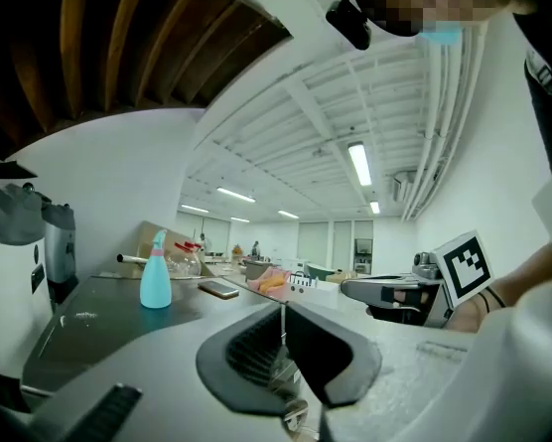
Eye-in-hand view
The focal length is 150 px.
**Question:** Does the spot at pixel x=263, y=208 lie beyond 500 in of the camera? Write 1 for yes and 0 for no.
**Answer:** 0

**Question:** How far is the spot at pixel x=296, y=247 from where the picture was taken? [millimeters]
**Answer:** 5911

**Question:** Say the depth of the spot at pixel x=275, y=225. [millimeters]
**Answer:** 6401

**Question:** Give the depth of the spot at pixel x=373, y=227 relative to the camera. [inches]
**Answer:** 187.9

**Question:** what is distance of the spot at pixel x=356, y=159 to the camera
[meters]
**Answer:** 1.842

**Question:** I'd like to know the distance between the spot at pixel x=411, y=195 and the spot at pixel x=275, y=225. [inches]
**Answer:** 195.1

